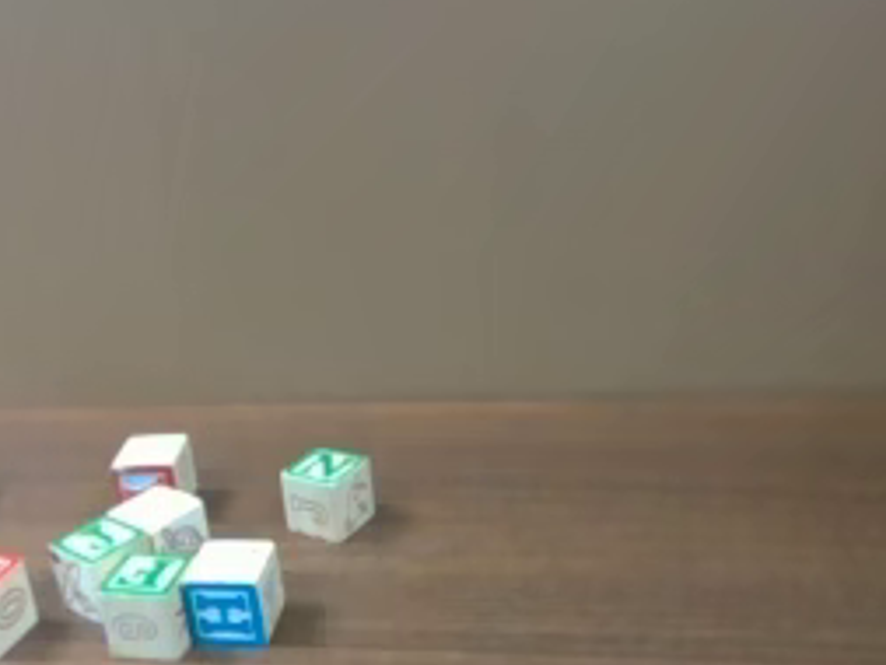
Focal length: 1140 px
When the horse cube at column 334, row 474 and the pale cube at column 145, row 624 are compared by camera distance, the farther is the horse cube.
From the image, the width of the horse cube at column 334, row 474 is estimated at 3.9 centimeters.
The blue-faced cube at column 232, row 586 is at a depth of 42.8 centimeters.
A gripper closing on the blue-faced cube at column 232, row 586 needs an opening of about 3.6 centimeters.
